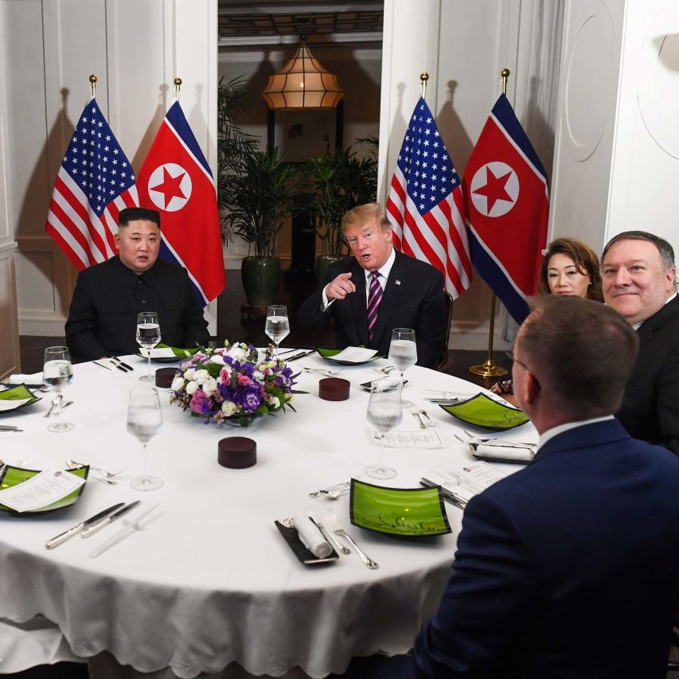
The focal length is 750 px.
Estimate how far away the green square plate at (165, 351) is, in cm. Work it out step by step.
Edge pixels: (138, 347), (198, 351)
True size: about 23.5 cm
Size in pixels = sqrt((198 - 138)^2 + (351 - 347)^2) = 60 px
Depth = focal length * true size / size in pixels = 750 * 23.5 / 60 = 293.8 cm
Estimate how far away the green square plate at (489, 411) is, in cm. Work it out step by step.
Edge pixels: (440, 404), (528, 421)
True size: about 27.0 cm
Size in pixels = sqrt((528 - 440)^2 + (421 - 404)^2) = 90 px
Depth = focal length * true size / size in pixels = 750 * 27.0 / 90 = 225.0 cm
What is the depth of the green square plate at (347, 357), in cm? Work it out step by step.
Edge pixels: (318, 352), (377, 352)
True size: about 23.4 cm
Size in pixels = 377 - 318 = 59 px
Depth = focal length * true size / size in pixels = 750 * 23.4 / 59 = 297.5 cm
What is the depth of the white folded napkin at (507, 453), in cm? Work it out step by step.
Edge pixels: (472, 451), (535, 454)
True size: about 16.6 cm
Size in pixels = sqrt((535 - 472)^2 + (454 - 451)^2) = 63 px
Depth = focal length * true size / size in pixels = 750 * 16.6 / 63 = 197.6 cm
